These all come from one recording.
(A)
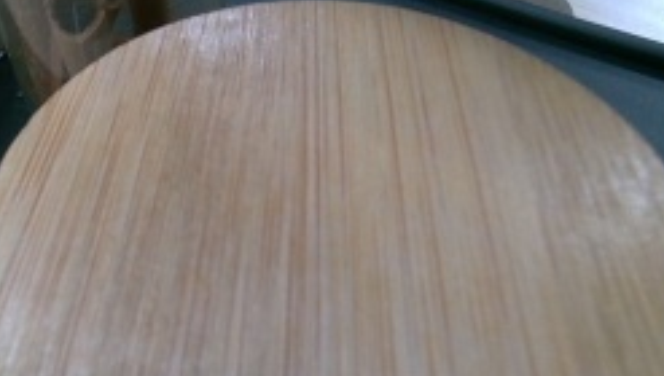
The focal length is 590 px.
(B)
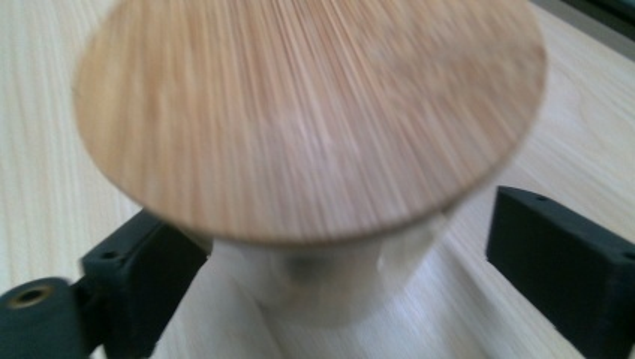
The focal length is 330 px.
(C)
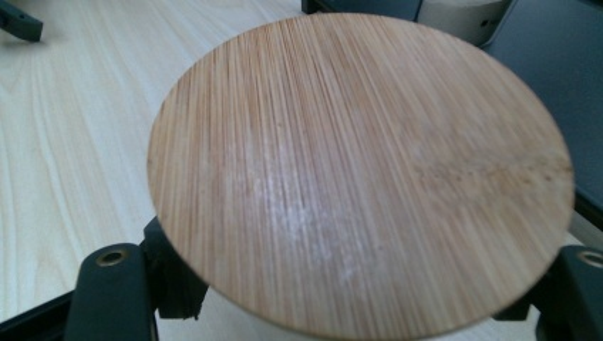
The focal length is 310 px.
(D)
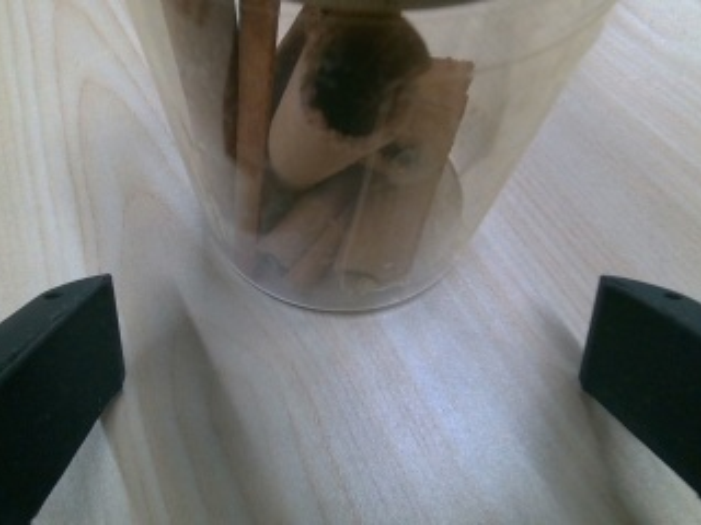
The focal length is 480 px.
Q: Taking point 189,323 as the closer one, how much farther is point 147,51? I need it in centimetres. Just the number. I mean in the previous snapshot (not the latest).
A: 10.8
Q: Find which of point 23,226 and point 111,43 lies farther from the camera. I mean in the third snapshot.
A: point 111,43
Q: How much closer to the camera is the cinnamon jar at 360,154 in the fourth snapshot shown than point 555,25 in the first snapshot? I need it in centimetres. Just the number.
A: 18.9
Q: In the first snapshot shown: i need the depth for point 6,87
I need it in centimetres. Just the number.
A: 19.9
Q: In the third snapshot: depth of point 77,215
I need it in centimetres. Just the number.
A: 16.0
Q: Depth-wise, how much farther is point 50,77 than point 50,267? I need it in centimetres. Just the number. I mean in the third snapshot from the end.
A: 5.5
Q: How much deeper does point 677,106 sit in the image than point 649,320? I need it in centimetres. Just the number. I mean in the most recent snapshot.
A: 6.5
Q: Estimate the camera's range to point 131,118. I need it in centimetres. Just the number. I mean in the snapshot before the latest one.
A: 19.8
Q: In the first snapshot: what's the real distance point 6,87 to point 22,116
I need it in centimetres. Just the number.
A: 1.8
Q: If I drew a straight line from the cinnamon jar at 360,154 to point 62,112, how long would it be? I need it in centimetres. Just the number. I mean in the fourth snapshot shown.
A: 10.1
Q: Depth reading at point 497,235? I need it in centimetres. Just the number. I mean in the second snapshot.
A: 8.7
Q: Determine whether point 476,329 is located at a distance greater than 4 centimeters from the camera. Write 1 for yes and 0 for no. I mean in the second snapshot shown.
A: 1
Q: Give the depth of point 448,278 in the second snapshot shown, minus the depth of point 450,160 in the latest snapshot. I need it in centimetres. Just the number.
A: 4.1
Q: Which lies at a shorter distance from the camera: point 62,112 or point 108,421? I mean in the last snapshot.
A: point 108,421
